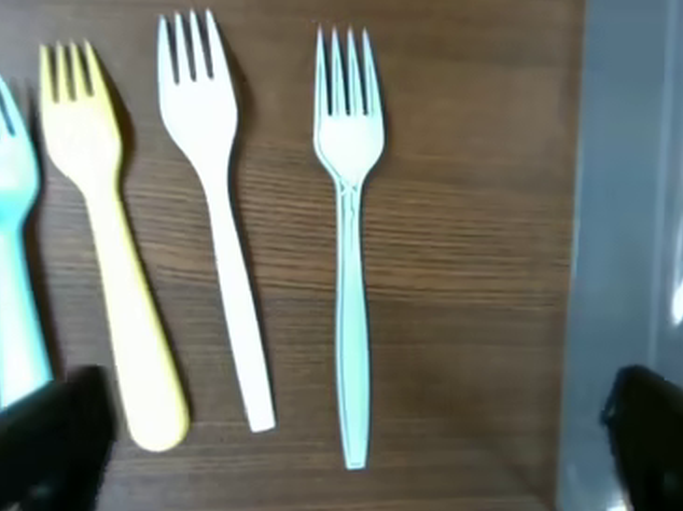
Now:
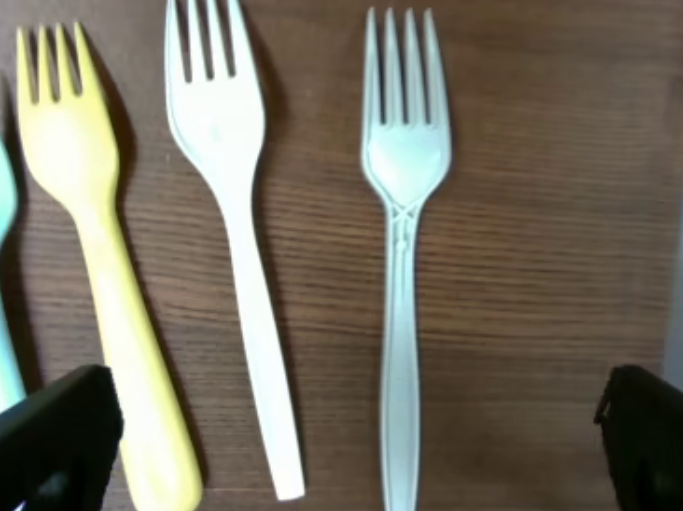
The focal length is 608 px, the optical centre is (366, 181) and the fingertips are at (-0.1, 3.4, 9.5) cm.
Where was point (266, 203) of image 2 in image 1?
[239, 183]
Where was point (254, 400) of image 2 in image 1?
[231, 346]
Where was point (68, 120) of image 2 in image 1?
[81, 117]
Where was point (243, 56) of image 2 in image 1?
[220, 65]
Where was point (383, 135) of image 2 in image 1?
[330, 126]
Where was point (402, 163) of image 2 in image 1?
[346, 148]
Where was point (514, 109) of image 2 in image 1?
[435, 105]
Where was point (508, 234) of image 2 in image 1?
[435, 205]
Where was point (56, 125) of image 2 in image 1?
[72, 121]
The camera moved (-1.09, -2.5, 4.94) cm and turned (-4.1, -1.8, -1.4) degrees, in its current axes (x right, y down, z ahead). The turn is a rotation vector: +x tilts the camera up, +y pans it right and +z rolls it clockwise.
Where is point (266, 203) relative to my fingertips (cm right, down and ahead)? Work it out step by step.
In image 1: (239, 183)
Lens distortion: small
Corrected for the turn = (239, 183) rotated by (4.1, 1.8, 1.4) degrees = (259, 137)
Shift in y = 137 - 203 = -66 px
Pixels from centre = 137 - 181 = -44 px
Depth = (focal length × move down - pixels from centre × move ahead) / shift = (608 × (-2.5) - (-44) × 4.94) / (-66) = (-1520 - (-217.36)) / (-66) = -1302.64 / (-66) = 19.7 cm
Right of the camera = (x - centre x) × depth / focal length = (266 - 366) × 19.7 / 608 = -3.2 cm
Down from the camera = (y - centre y) × depth / focal length = (203 - 181) × 19.7 / 608 = 0.7 cm
Offset = (right, down, depth) - fingertips = (-3.2, 0.7, 19.7) - (-0.1, 3.4, 9.5) = (-3.1, -2.7, 10.2) cm
Between the fingers? no
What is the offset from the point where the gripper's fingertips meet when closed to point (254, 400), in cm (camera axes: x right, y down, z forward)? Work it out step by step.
In image 1: (231, 346)
Lens distortion: small
Corrected for the turn = (231, 346) rotated by (4.1, 1.8, 1.4) degrees = (250, 296)
Shift in y = 296 - 400 = -104 px
Pixels from centre = 296 - 181 = 115 px
Depth = (focal length × move down - pixels from centre × move ahead) / shift = (608 × (-2.5) - 115 × 4.94) / (-104) = (-1520 - 568.1) / (-104) = -2088.1 / (-104) = 20.1 cm
Right of the camera = (x - centre x) × depth / focal length = (254 - 366) × 20.1 / 608 = -3.7 cm
Down from the camera = (y - centre y) × depth / focal length = (400 - 181) × 20.1 / 608 = 7.2 cm
Offset = (right, down, depth) - fingertips = (-3.7, 7.2, 20.1) - (-0.1, 3.4, 9.5) = (-3.6, 3.8, 10.6) cm
Between the fingers? no
